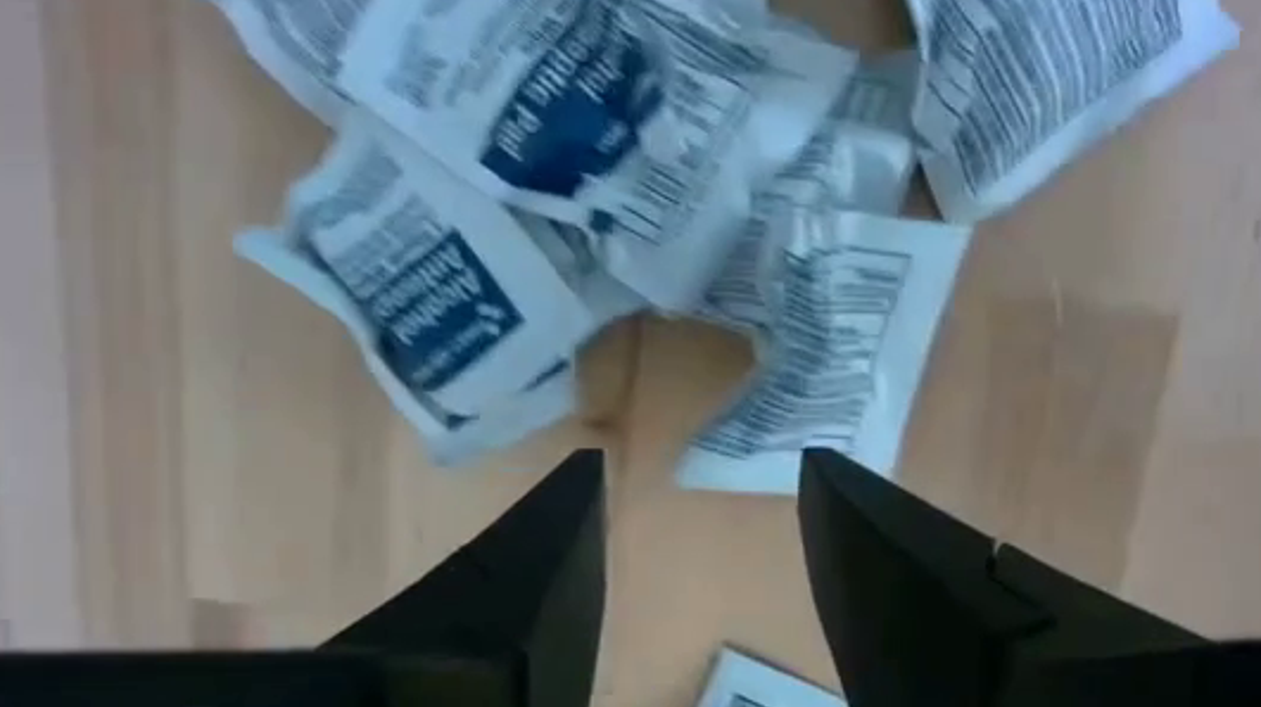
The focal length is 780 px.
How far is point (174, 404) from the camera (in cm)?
15.2
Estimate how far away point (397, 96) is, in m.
0.116
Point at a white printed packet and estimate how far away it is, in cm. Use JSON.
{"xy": [1069, 22], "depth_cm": 10.6}
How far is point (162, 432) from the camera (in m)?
0.154
